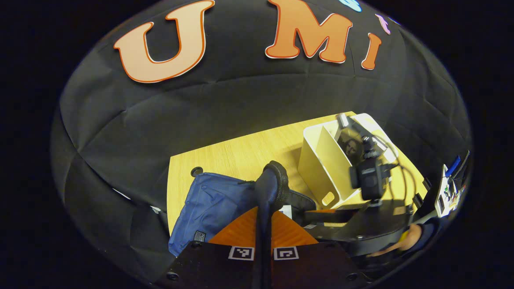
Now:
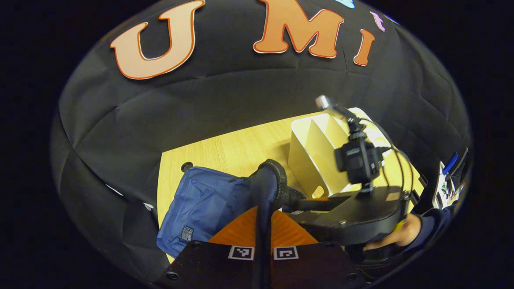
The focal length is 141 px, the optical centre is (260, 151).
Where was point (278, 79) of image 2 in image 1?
[288, 84]
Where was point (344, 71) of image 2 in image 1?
[352, 75]
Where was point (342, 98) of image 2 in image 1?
[350, 101]
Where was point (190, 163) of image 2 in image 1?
[199, 168]
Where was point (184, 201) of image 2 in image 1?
[195, 206]
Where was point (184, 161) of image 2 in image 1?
[193, 166]
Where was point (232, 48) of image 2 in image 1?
[243, 52]
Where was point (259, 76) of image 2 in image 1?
[270, 82]
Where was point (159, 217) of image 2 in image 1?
[170, 222]
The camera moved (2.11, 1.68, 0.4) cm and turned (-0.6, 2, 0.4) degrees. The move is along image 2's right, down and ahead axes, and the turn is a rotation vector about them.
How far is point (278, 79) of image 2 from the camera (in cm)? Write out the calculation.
Match in image 1: (288, 84)
Lens distortion: too large to triangulate
Estimated depth ≈ 46.2 cm
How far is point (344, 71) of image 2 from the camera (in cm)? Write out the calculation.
Match in image 1: (352, 75)
Lens distortion: too large to triangulate
Estimated depth ≈ 49.6 cm
